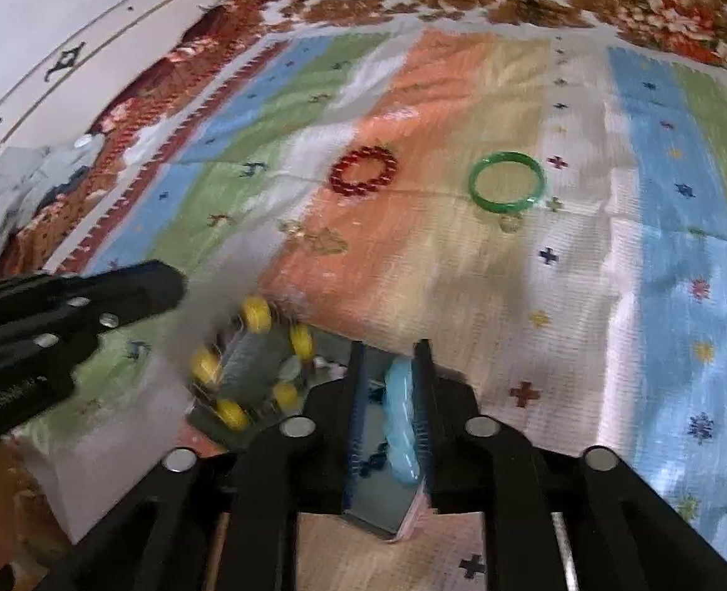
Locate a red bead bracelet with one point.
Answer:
(365, 171)

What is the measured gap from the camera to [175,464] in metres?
0.068

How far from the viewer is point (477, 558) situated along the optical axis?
0.179 meters

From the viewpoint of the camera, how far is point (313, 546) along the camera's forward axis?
8.15 inches

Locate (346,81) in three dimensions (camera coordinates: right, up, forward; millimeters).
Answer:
(-30, 312, 504)

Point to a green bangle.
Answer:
(508, 182)

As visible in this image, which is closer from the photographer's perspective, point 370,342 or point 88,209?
point 370,342

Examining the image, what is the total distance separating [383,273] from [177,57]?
0.895 meters

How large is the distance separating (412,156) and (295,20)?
64.3 centimetres

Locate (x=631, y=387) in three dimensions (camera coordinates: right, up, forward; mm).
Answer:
(179, -67, 210)

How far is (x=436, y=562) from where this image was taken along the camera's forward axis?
18.6 centimetres

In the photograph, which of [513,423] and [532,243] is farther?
[532,243]

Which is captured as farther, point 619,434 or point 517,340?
point 517,340

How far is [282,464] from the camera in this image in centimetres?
7.1

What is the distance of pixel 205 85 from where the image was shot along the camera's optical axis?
0.644 m

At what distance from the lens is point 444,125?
15.77 inches

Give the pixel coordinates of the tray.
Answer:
(379,517)

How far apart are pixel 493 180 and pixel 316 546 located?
0.334 metres

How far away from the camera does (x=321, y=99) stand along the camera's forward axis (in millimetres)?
494

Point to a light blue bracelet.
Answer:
(401, 430)

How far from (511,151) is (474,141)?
0.044 meters
